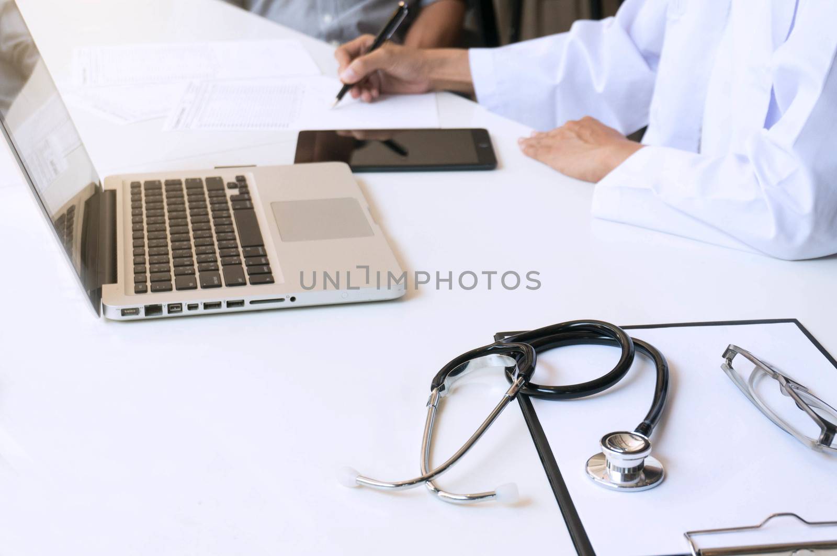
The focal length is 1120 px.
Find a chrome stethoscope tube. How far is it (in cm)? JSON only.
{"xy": [442, 388], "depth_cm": 74.2}
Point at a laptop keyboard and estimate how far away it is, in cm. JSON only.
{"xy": [196, 236], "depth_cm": 87.4}
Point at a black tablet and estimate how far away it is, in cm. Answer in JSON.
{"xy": [399, 149], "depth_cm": 107.8}
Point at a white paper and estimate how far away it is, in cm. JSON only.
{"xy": [293, 107], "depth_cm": 119.9}
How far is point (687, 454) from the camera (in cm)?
70.5
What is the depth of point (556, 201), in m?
0.991
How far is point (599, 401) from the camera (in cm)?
74.2
